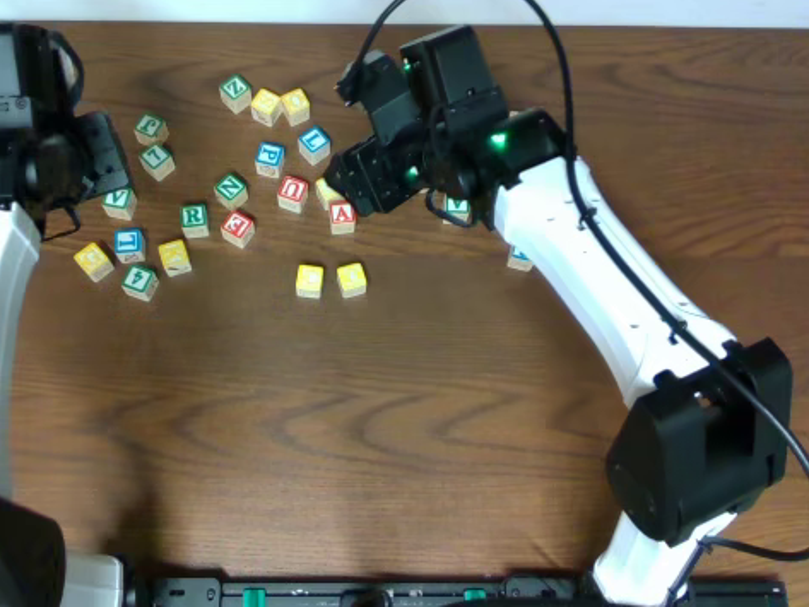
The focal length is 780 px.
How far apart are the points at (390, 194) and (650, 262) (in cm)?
27.6
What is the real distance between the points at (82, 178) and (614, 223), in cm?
40.9
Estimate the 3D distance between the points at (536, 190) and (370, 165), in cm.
20.5
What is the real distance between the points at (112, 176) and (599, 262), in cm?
40.0
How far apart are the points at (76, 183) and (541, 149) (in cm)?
35.8
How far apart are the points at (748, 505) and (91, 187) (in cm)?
54.9
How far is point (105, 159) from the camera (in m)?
0.66
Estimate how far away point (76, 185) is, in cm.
62.5
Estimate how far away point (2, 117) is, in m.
0.53
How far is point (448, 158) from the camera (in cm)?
58.9
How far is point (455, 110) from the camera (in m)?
0.60
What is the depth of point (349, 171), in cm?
71.9
